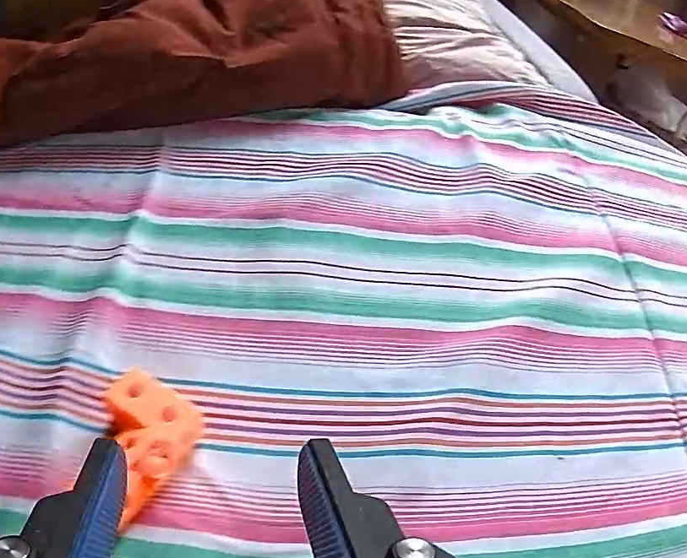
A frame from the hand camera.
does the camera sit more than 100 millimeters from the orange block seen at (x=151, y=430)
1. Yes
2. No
1. Yes
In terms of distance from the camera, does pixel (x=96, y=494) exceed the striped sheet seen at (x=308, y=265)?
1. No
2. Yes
1. No
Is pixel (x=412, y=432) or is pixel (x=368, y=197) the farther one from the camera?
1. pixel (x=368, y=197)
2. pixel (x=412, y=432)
1. pixel (x=368, y=197)
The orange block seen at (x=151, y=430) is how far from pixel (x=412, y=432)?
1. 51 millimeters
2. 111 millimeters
2. 111 millimeters
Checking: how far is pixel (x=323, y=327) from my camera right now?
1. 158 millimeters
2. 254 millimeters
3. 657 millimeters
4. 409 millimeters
2. 254 millimeters
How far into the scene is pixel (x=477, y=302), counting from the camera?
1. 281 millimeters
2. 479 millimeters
1. 281 millimeters
